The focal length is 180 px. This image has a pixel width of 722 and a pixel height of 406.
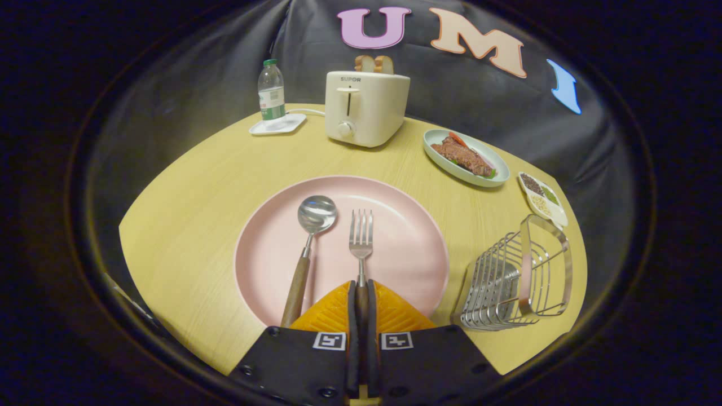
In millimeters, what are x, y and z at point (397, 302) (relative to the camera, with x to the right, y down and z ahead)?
(21, 68, 104)

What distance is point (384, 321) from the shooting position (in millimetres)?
84

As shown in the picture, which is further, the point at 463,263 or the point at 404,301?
the point at 463,263

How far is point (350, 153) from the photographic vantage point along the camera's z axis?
323 millimetres

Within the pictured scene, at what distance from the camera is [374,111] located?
10.44 inches

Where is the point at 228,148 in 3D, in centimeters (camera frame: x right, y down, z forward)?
(-33.0, -17.2, 33.0)

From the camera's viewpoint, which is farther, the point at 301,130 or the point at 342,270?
the point at 301,130

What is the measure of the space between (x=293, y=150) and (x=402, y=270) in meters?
0.307

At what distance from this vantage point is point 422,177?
0.953 feet

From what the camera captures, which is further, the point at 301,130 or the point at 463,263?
the point at 301,130

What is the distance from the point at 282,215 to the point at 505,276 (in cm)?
28.2

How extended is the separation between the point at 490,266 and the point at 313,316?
0.165 m

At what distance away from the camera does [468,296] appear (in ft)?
0.475

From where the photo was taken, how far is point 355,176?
22.8cm

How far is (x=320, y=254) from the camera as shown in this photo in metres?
0.181

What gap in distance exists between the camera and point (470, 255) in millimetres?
196

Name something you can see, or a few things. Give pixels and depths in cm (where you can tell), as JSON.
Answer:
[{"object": "wire cutlery holder", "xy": [516, 282]}, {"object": "spoon", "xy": [303, 261], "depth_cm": 15.0}, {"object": "pink plate", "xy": [395, 254], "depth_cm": 18.5}, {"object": "fork", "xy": [361, 237], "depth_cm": 19.4}]

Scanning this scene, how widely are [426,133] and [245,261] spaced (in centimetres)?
39.9
